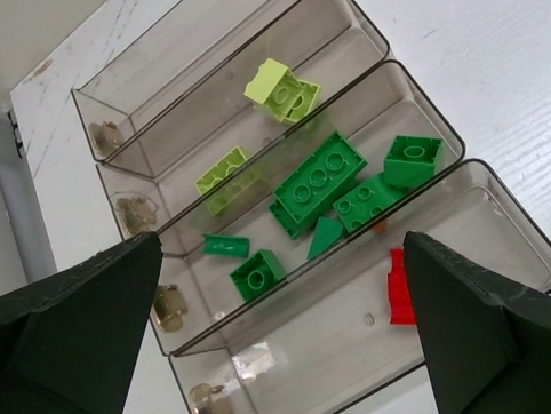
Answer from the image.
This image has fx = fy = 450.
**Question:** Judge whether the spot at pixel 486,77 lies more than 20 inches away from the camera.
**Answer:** no

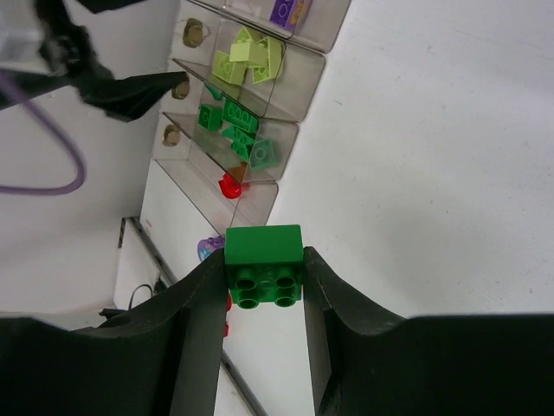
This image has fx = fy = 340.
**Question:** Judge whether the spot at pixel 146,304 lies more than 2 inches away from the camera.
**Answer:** yes

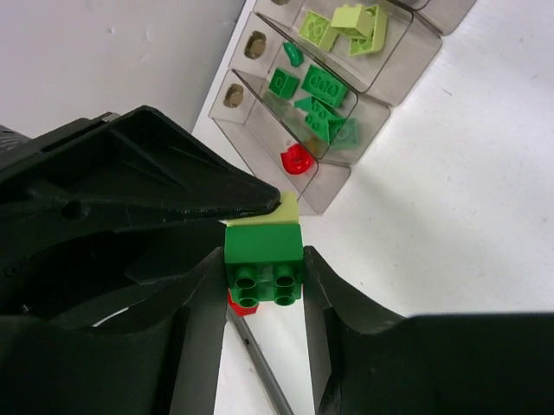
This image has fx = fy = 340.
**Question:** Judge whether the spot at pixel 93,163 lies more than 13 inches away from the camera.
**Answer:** no

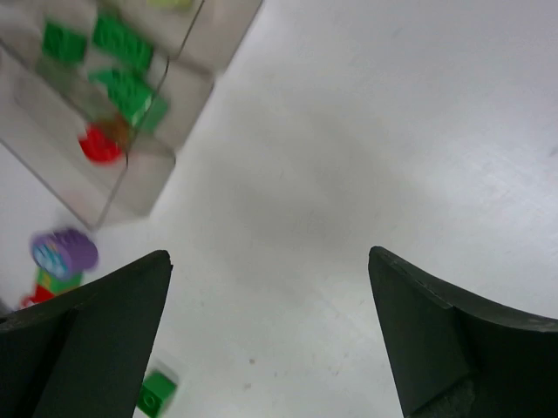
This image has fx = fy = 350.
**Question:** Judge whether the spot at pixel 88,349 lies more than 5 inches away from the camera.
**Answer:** no

